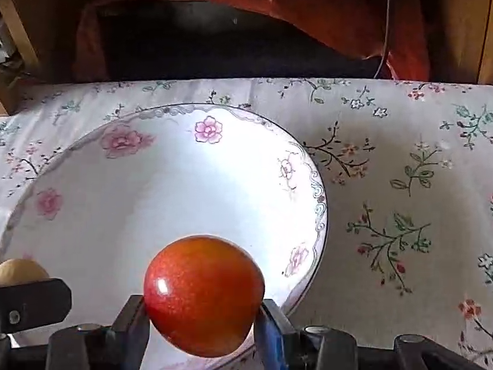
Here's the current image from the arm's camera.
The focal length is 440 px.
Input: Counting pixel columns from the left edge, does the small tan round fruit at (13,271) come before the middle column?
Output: Yes.
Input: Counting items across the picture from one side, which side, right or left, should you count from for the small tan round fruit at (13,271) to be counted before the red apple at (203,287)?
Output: Left.
